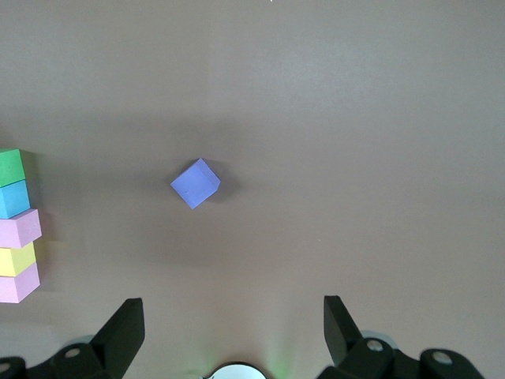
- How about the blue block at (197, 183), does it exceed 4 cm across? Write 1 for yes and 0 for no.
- 1
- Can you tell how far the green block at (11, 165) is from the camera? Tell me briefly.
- The camera is 56.7 cm from the green block at (11, 165).
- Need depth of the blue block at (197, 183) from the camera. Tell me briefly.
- The blue block at (197, 183) sits about 53.8 cm away.
